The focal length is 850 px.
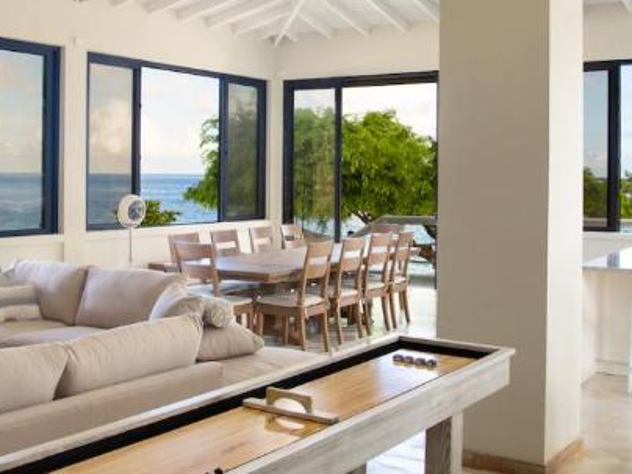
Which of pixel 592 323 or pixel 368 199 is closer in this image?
pixel 592 323

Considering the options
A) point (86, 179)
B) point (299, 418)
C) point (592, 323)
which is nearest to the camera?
point (299, 418)

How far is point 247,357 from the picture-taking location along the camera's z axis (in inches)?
182

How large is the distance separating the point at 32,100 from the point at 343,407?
718 centimetres

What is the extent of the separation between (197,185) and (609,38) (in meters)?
5.32

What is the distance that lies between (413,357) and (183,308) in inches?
73.0

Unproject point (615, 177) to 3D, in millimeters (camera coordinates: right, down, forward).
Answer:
(3403, -678, 9534)

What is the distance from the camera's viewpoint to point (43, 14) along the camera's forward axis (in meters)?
8.70

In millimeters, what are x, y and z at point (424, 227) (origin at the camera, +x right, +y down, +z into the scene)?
(1421, -127, 10994)

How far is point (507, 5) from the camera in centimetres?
409

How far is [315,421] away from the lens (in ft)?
7.81

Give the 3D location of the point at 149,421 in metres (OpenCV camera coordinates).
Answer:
(-0.45, 0.50, 2.34)

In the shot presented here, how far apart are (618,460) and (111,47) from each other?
720 centimetres

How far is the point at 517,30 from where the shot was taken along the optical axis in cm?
407

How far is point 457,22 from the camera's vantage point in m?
4.24

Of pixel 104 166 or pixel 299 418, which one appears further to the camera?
pixel 104 166

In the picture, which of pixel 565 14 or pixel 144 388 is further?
pixel 565 14

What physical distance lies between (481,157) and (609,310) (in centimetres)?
237

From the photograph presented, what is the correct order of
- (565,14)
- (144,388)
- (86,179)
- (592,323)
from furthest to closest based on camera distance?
(86,179) > (592,323) > (565,14) > (144,388)

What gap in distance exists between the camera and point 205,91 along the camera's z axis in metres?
11.1

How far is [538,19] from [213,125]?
7626 millimetres

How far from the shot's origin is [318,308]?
694 centimetres

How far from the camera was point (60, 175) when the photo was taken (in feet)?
29.3
